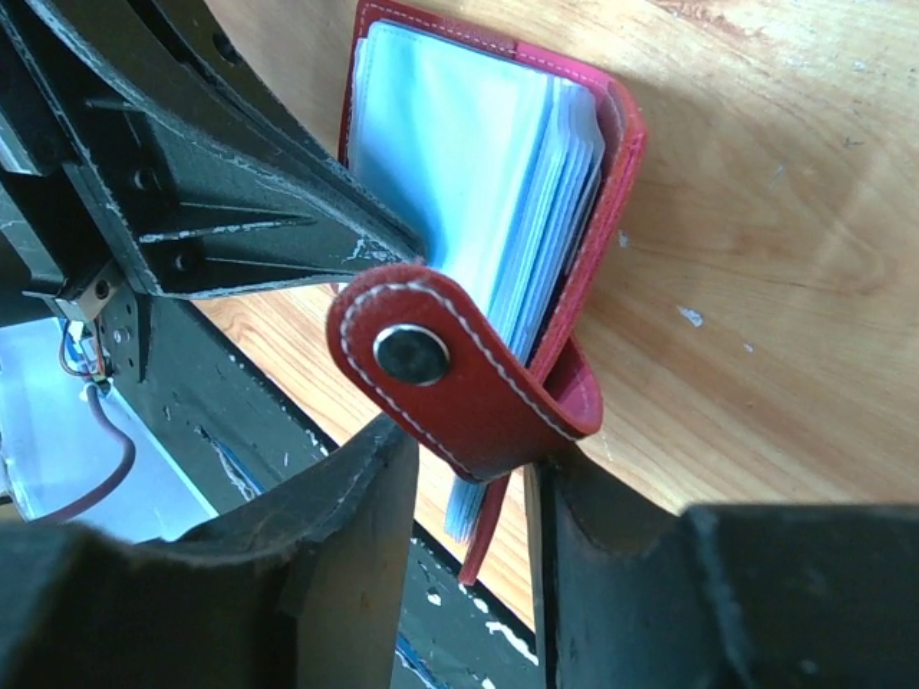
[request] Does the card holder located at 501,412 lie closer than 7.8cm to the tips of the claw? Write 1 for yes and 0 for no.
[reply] 1
